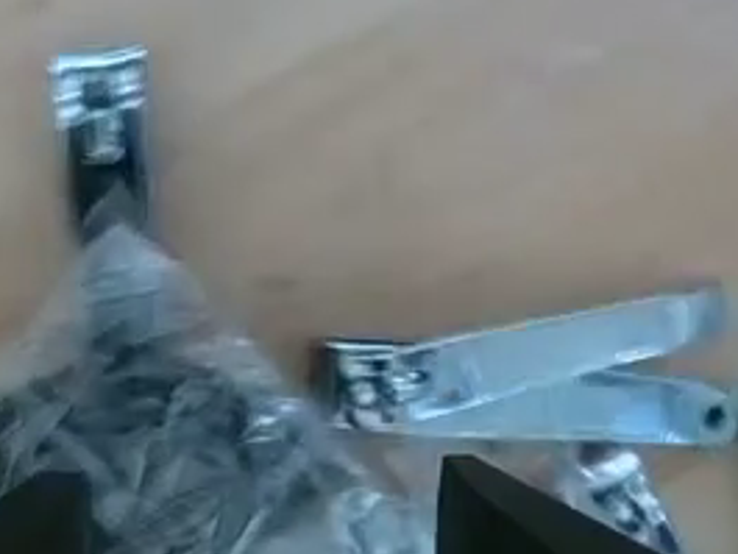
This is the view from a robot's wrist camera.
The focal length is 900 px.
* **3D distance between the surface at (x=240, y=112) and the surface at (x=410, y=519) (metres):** 0.076
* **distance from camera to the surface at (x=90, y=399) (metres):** 0.136
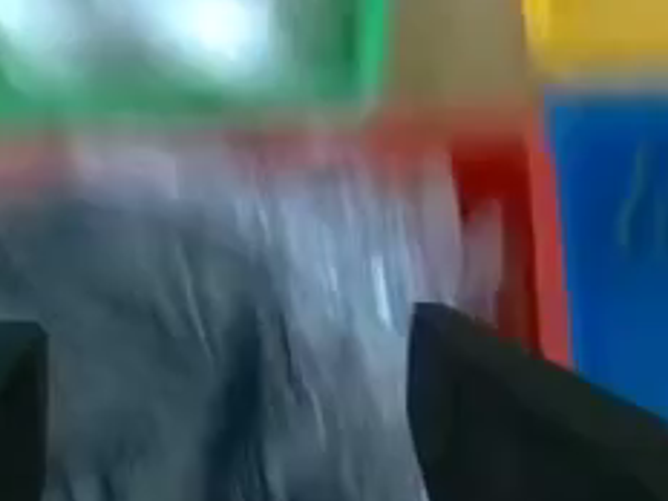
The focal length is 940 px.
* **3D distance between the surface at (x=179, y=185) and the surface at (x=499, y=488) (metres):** 0.101
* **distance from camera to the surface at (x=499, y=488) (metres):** 0.091
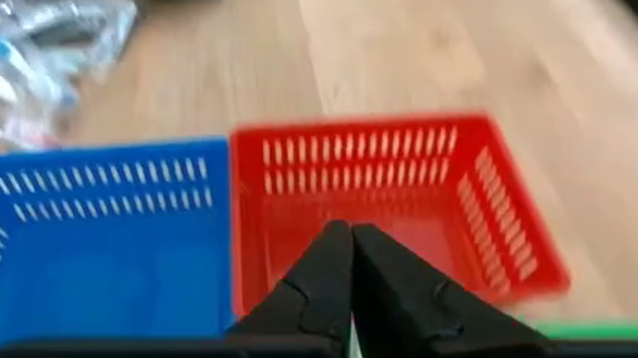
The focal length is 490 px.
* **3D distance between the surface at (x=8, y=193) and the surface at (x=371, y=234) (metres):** 0.250
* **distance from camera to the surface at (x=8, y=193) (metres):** 0.263
